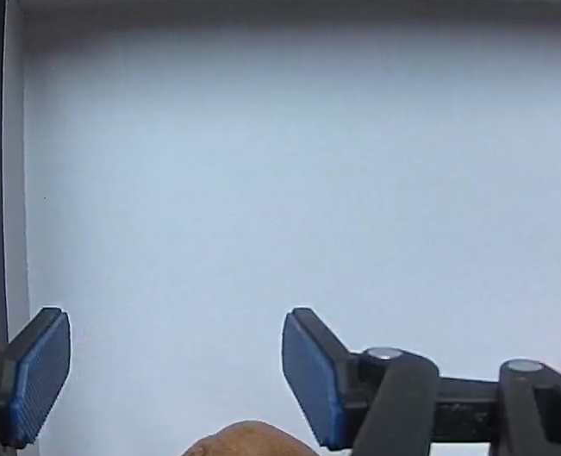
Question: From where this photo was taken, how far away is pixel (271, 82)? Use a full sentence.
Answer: Pixel (271, 82) has a depth from the camera of 23.4 cm.

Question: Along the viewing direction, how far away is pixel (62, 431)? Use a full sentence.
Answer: The camera is separated from pixel (62, 431) by 20.3 cm.

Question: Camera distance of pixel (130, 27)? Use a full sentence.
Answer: Pixel (130, 27) appears at a camera distance of 22.7 cm.

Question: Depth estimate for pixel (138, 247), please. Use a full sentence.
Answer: The depth of pixel (138, 247) is 21.7 cm.

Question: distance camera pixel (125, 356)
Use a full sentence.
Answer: The camera depth at pixel (125, 356) is 21.1 cm.

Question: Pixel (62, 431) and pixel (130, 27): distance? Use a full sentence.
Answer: The real-world distance between pixel (62, 431) and pixel (130, 27) is approximately 14.9 cm.

